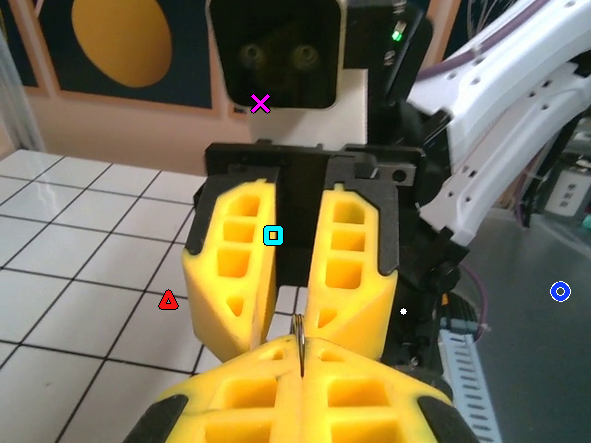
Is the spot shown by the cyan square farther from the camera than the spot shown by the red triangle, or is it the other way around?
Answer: The spot shown by the red triangle
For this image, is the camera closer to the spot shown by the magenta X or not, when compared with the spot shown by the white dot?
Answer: Yes
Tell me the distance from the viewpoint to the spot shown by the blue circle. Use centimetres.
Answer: Around 55.0 cm
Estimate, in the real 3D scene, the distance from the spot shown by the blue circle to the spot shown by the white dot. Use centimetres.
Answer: Around 29.1 cm
